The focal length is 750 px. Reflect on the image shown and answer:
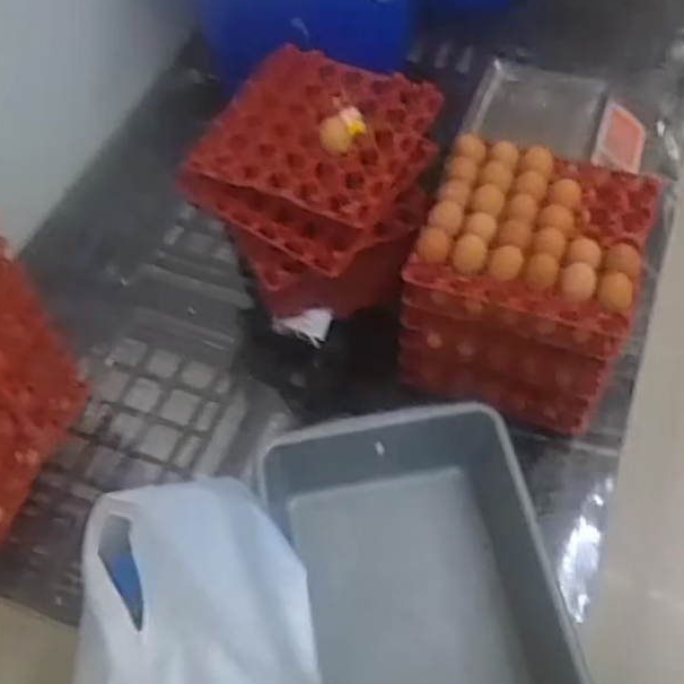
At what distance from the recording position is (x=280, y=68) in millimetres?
1190

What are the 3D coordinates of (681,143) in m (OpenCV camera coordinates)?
(0.734, -0.428, 1.625)

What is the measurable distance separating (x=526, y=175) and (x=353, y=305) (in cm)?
36.2

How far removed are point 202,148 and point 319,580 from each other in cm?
64.0

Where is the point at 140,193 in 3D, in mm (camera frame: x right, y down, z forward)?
(-407, -300, 1539)

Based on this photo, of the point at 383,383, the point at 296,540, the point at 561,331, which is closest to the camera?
the point at 561,331

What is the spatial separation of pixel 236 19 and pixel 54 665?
113.0 centimetres

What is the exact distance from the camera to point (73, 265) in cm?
130.7

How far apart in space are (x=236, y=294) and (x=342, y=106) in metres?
0.41

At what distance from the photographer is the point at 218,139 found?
1111mm

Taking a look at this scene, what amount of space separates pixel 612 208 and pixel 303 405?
0.62 meters

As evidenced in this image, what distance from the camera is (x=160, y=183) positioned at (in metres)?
1.54

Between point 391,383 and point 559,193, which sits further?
point 391,383

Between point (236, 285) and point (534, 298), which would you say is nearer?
point (534, 298)

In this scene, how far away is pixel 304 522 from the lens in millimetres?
1073

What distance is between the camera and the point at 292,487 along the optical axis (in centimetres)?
106.0

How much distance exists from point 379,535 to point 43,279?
2.332 ft

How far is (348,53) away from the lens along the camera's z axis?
1490 mm

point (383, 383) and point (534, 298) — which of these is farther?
point (383, 383)

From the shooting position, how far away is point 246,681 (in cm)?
66.9

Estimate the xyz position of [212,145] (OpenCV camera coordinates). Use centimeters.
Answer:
(-18.7, -28.6, 110.4)

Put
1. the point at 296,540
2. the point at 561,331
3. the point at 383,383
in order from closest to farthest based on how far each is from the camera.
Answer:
the point at 561,331, the point at 296,540, the point at 383,383

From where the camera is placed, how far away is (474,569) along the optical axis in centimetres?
111.5
